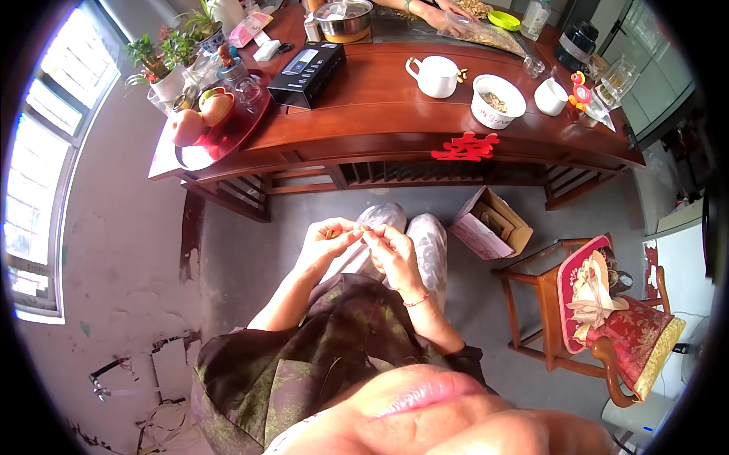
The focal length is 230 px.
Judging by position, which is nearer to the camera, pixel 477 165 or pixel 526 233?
pixel 526 233

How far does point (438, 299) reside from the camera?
0.54m

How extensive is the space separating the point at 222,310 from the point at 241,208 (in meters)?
0.61

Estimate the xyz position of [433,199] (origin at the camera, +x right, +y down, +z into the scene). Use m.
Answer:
(0.345, -0.129, 1.149)

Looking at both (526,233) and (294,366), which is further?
(526,233)

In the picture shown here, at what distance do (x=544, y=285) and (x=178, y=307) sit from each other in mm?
1603

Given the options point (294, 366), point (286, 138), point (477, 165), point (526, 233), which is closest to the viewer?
point (294, 366)

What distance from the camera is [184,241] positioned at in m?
1.01

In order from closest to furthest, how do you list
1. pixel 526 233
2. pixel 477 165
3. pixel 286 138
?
pixel 286 138
pixel 526 233
pixel 477 165

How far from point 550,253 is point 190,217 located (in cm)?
198.4

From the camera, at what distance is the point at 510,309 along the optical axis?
868 mm

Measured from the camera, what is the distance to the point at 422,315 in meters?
0.37

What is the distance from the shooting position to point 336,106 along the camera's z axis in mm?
442

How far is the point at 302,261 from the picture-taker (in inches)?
14.55

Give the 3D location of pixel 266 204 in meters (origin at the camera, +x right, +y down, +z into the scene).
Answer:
(-0.513, -0.104, 1.144)

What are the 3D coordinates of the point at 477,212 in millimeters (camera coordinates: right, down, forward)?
(479, -53, 916)

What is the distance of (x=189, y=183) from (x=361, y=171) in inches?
26.97

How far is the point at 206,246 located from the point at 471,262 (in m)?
1.48

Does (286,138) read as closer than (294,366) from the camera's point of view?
No

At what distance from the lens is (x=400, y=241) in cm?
37.2

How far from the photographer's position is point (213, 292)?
109.4cm

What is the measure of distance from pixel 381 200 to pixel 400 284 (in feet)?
2.70

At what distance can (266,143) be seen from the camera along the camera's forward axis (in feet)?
1.46
